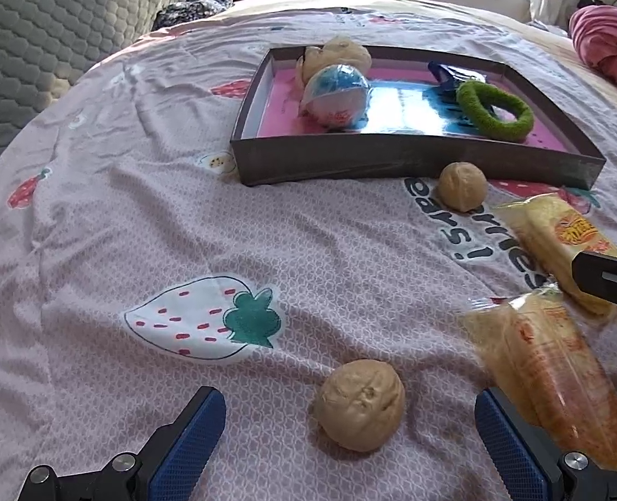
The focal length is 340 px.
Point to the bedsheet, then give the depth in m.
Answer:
[84,226], 0.204 m

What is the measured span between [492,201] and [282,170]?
5.75 inches

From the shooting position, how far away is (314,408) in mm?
121

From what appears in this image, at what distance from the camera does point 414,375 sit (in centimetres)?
12.5

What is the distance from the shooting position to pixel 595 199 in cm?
21.0

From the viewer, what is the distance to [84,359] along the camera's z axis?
13.8 cm

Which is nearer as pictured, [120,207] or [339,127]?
[120,207]

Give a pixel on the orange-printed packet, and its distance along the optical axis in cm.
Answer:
[550,370], 9.1 cm

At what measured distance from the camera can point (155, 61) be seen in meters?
0.482

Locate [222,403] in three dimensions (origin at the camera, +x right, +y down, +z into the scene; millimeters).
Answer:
(-33, 55, 113)

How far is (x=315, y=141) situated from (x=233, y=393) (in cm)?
15.8

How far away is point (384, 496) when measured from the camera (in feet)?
0.307

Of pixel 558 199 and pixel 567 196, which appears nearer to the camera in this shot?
pixel 558 199

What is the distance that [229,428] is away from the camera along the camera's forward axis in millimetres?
118

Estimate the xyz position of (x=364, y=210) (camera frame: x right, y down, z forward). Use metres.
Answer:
(0.034, -0.024, 0.205)

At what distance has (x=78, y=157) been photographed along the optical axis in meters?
0.284

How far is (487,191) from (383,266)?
113 mm

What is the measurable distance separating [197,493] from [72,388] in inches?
3.33

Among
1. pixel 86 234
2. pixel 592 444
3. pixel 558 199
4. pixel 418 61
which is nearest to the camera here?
pixel 592 444
